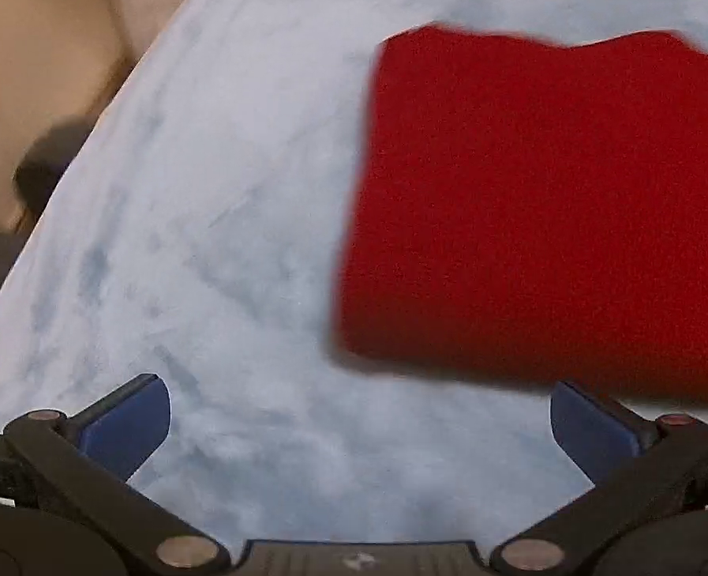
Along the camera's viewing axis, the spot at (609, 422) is 4.3in out.
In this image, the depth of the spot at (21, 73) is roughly 32.6in.
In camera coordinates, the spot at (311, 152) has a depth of 15.1in.
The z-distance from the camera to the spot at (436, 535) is 9.5in.
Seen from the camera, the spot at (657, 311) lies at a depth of 10.4in.
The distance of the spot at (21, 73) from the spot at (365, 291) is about 34.3in.
